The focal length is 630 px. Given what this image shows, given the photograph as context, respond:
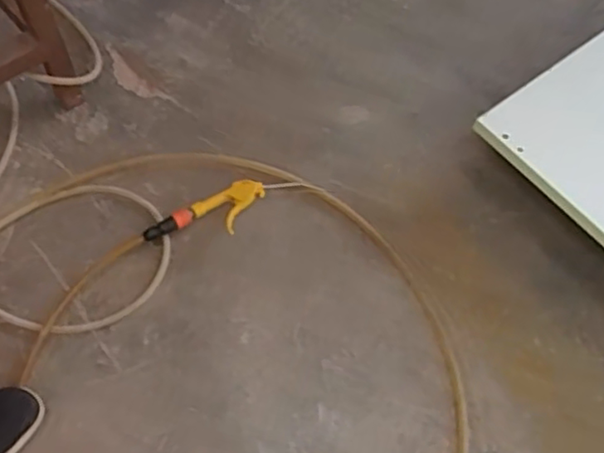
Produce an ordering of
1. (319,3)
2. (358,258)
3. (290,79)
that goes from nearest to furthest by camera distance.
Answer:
(358,258) → (290,79) → (319,3)

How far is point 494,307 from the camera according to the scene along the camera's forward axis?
0.98 meters

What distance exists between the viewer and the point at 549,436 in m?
0.90

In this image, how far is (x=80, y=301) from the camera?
97.0cm

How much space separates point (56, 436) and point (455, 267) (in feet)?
2.12

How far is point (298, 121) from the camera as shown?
1167 millimetres

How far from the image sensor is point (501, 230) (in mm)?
1045

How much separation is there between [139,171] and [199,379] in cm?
37.6

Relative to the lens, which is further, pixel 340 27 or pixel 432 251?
pixel 340 27

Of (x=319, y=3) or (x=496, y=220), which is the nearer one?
(x=496, y=220)

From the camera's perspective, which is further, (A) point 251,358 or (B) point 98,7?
(B) point 98,7

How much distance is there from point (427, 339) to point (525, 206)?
11.17 inches

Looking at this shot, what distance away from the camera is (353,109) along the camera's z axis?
119.1 centimetres

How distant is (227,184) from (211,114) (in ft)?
0.53

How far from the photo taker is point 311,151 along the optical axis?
3.763 ft

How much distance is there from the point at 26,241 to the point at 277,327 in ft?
1.40

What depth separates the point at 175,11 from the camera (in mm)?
1270

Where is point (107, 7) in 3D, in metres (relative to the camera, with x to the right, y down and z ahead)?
(-0.398, -0.449, 1.287)

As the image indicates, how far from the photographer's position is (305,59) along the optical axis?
1228 millimetres

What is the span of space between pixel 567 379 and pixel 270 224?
0.51 m

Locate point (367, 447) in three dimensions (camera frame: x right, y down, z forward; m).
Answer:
(0.093, 0.311, 0.887)

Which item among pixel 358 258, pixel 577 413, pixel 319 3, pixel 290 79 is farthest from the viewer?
pixel 319 3

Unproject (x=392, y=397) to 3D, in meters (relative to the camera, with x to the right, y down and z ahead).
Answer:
(0.133, 0.253, 0.929)
